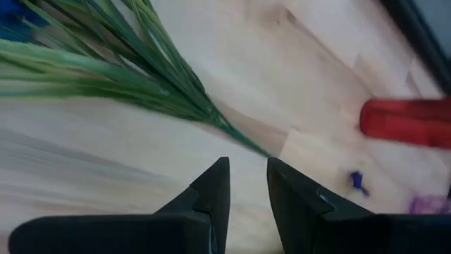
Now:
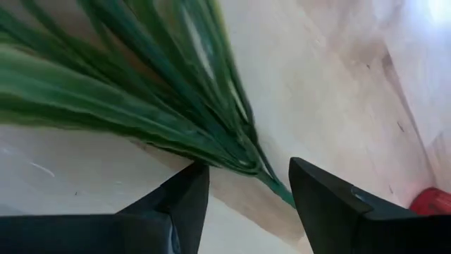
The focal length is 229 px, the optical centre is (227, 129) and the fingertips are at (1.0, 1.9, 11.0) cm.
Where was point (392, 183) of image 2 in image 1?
[336, 101]
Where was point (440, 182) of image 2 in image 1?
[377, 94]
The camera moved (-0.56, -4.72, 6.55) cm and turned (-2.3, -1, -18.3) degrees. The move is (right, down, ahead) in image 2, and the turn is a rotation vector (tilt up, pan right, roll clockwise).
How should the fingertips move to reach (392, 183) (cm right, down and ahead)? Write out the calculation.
In image 1: (336, 101)
Lens distortion: small
With the camera's turn undone = (336, 101) rotated by (2.3, 1, 18.3) degrees = (346, 128)
Disparity in y = 128 − 183 = -55 px
Pixels from centre = 128 − 129 = -1 px
Depth = (focal length × move down − pixels from centre × move ahead) ÷ disparity = (229 × (-4.72) − (-1) × 6.55) ÷ (-55) = (-1080.88 − (-6.55)) ÷ (-55) = -1074.33 ÷ (-55) = 19.5 cm
Right of the camera ≈ 14.2 cm
Down from the camera ≈ 4.7 cm
From the fingertips = (right, down, depth) − fingertips = (14.2, 4.7, 19.5) − (1.0, 1.9, 11.0) = (13.2, 2.8, 8.5) cm
Between the fingers? no
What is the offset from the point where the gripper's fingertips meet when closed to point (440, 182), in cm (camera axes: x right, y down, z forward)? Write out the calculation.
In image 1: (377, 94)
Lens distortion: small
With the camera's turn undone = (377, 94) rotated by (2.3, 1, 18.3) degrees = (388, 135)
Disparity in x = 388 − 440 = -52 px
Pixels from centre = 388 − 227 = 161 px
Depth = (focal length × move right − pixels from centre × move ahead) ÷ disparity = (229 × (-0.56) − 161 × 6.55) ÷ (-52) = (-128.24 − 1054.55) ÷ (-52) = -1182.79 ÷ (-52) = 22.7 cm
Right of the camera ≈ 21.4 cm
Down from the camera ≈ 5.3 cm
From the fingertips = (right, down, depth) − fingertips = (21.4, 5.3, 22.7) − (1.0, 1.9, 11.0) = (20.4, 3.4, 11.7) cm
Between the fingers? no
